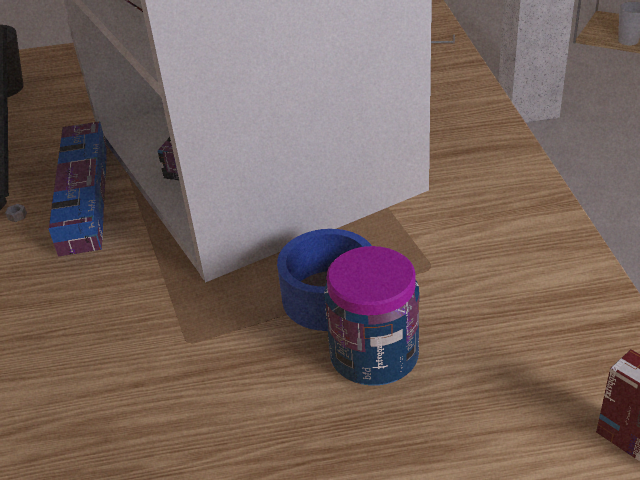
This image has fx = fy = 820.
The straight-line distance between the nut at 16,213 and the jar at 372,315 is 19 inches.
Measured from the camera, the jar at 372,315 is 26 inches away.
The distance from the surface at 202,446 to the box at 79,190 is 14 inches.
